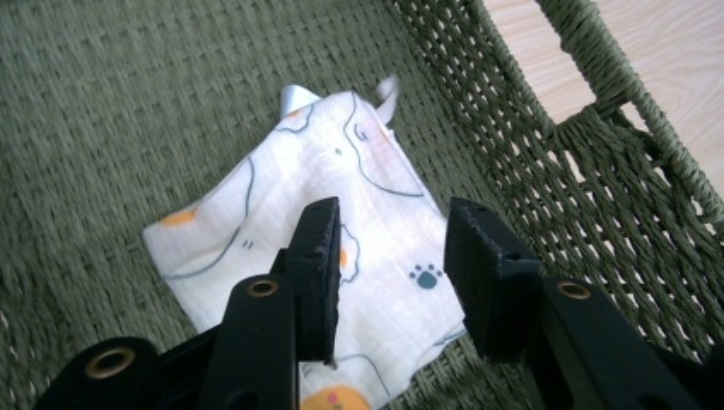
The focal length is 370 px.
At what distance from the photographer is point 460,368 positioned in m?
0.212

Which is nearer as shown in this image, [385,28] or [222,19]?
[222,19]

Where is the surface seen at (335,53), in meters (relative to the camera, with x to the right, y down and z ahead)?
(-0.017, -0.101, 0.247)

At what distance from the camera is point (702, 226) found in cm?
14.1

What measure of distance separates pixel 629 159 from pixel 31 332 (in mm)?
277

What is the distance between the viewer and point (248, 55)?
234mm

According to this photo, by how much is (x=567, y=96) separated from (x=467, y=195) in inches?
5.22

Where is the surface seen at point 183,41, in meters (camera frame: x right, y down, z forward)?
(-0.109, -0.100, 0.227)

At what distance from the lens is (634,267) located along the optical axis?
0.583ft

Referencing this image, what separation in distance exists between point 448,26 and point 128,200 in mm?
209

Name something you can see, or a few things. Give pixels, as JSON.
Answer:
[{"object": "cloth", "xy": [347, 231]}]

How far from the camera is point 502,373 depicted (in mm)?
217

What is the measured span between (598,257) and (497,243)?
15.3 centimetres

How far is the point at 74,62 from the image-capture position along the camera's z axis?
21.0cm

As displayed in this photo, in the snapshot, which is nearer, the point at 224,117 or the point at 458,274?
the point at 458,274

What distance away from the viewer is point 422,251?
20.9 centimetres

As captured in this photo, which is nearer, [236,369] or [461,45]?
[236,369]

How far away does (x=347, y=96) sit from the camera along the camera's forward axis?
0.710ft
